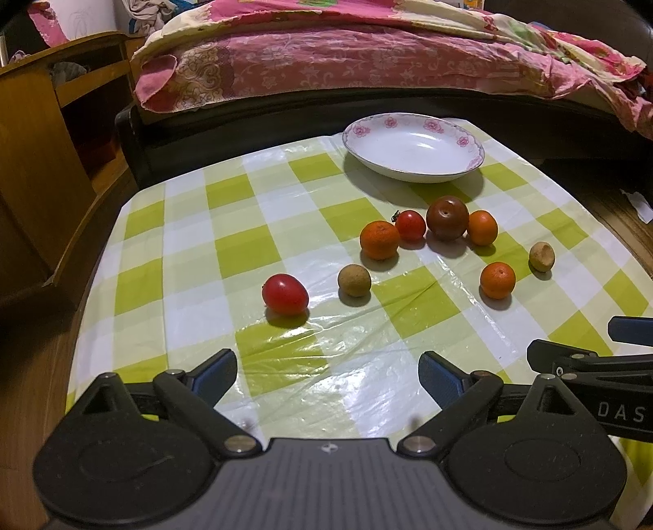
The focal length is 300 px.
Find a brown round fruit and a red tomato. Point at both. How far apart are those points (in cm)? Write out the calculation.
Brown round fruit: pixel (354, 279), depth ≈ 22.9 cm
Red tomato: pixel (285, 294), depth ≈ 21.5 cm
Offset across the image ≈ 5.2 cm
Depth offset = 22.9 - 21.5 = 1.4 cm
Straight-line distance = √(offset across the image² + depth offset²) = √(5.2² + 1.4²) = 5.4 cm
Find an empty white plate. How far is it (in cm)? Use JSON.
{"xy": [392, 121], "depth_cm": 40.4}
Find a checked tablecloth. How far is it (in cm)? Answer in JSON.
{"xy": [261, 249], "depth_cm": 27.9}
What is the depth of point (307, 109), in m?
0.394
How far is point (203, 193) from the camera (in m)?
0.346
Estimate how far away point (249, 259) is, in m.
0.270
